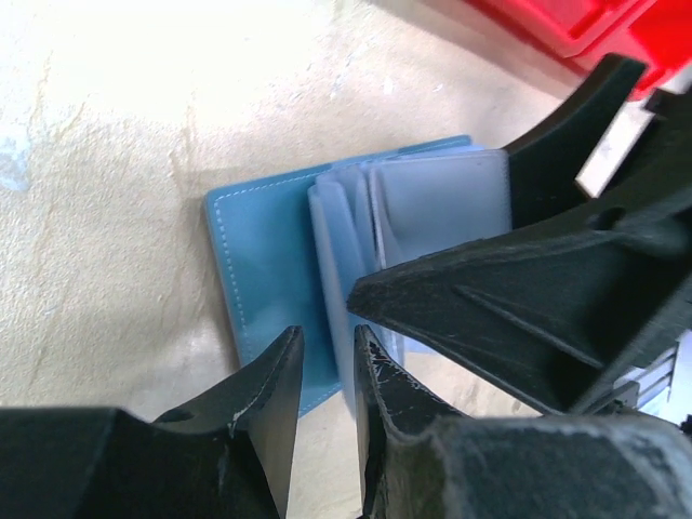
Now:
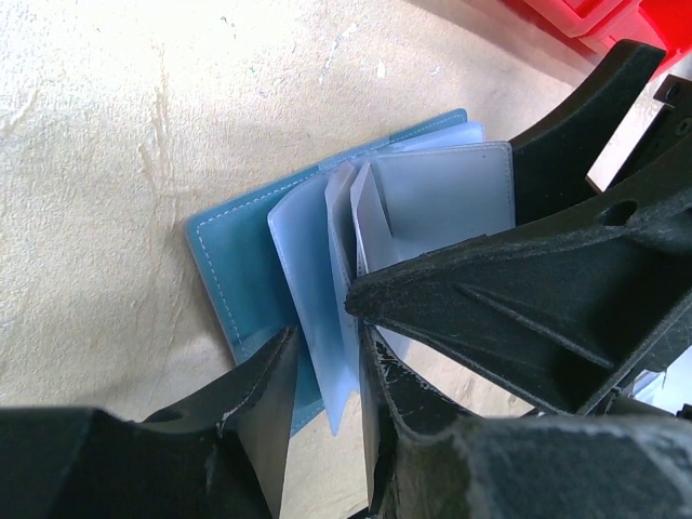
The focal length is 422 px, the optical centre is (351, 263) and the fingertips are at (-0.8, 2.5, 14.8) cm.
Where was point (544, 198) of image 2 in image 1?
[536, 201]
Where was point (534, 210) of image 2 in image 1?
[529, 216]
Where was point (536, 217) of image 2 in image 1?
[530, 222]
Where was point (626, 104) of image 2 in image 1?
[612, 112]
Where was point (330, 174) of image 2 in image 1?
[340, 174]
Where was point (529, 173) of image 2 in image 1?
[522, 179]
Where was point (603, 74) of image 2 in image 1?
[591, 85]
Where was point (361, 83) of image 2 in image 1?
[370, 99]
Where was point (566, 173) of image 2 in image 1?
[556, 179]
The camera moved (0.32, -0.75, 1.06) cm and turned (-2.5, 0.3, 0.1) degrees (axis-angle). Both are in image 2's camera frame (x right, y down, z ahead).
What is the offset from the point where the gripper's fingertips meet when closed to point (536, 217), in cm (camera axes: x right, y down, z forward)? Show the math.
Match in image 1: (530, 222)
Lens distortion: small
Without the rotation = (530, 222) rotated by (2.5, -0.3, -0.1) degrees = (528, 203)
Parallax in y = 203 - 217 = -14 px
Pixels from centre = 203 - 263 = -60 px
Depth = (focal length × move down - pixels from centre × move ahead) / parallax = (422 × (-0.75) - (-60) × 1.06) / (-14) = (-316.5 - (-63.6)) / (-14) = -252.9 / (-14) = 18.1 cm
Right of the camera = (x - centre x) × depth / focal length = (536 - 351) × 18.1 / 422 = 7.9 cm
Down from the camera = (y - centre y) × depth / focal length = (217 - 263) × 18.1 / 422 = -2.0 cm
From the fingertips = (right, down, depth) - fingertips = (7.9, -2.0, 18.1) - (-0.8, 2.5, 14.8) = (8.7, -4.5, 3.3) cm
Would closing now pinch that exact spot? no
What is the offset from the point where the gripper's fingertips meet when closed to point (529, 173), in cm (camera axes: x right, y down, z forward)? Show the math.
Match in image 1: (522, 179)
Lens distortion: small
Without the rotation = (522, 179) rotated by (2.5, -0.3, -0.1) degrees = (521, 160)
Parallax in y = 160 - 173 = -13 px
Pixels from centre = 160 - 263 = -103 px
Depth = (focal length × move down - pixels from centre × move ahead) / parallax = (422 × (-0.75) - (-103) × 1.06) / (-13) = (-316.5 - (-109.18)) / (-13) = -207.32 / (-13) = 15.9 cm
Right of the camera = (x - centre x) × depth / focal length = (529 - 351) × 15.9 / 422 = 6.7 cm
Down from the camera = (y - centre y) × depth / focal length = (173 - 263) × 15.9 / 422 = -3.4 cm
From the fingertips = (right, down, depth) - fingertips = (6.7, -3.4, 15.9) - (-0.8, 2.5, 14.8) = (7.5, -5.9, 1.1) cm
Would closing now pinch that exact spot? no
